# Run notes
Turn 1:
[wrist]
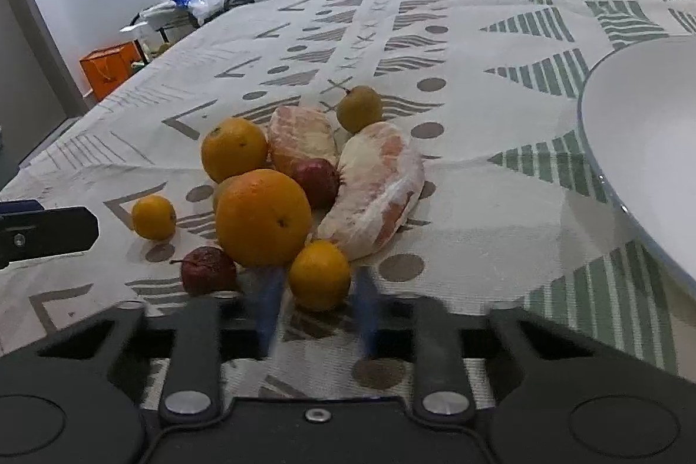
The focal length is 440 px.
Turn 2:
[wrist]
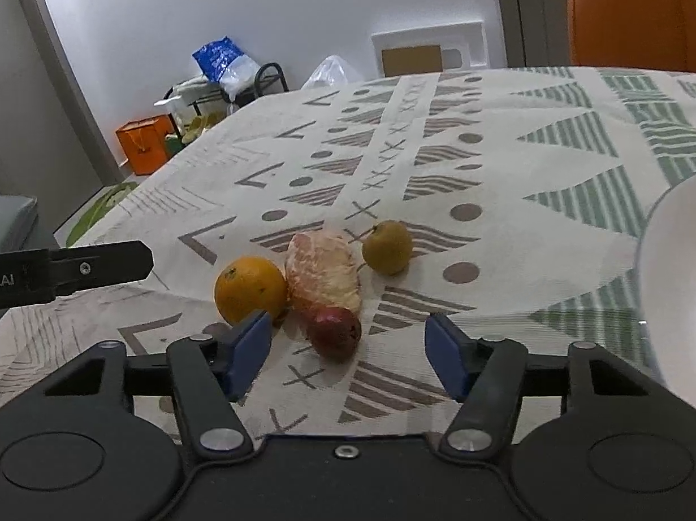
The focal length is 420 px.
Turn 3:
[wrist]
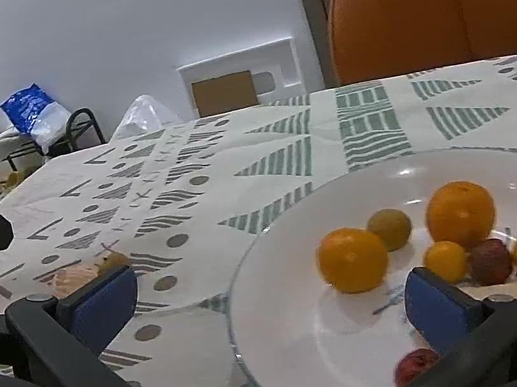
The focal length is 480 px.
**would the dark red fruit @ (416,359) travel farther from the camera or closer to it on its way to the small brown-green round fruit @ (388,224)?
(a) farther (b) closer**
(a) farther

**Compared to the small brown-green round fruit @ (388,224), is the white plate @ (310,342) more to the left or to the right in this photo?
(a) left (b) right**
(a) left

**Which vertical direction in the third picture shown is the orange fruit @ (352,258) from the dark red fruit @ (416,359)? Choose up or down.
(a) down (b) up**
(b) up

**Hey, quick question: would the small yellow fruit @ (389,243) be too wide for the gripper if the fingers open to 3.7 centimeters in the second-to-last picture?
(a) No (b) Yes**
(a) No

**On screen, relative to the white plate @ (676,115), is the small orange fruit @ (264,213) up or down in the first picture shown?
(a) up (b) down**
(b) down

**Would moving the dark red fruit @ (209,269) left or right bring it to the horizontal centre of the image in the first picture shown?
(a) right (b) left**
(a) right

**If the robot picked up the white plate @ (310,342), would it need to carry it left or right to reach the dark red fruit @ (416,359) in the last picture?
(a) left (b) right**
(b) right

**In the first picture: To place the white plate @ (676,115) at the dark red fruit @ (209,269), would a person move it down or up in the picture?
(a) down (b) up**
(a) down

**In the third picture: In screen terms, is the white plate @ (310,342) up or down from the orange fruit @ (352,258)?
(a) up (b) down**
(b) down

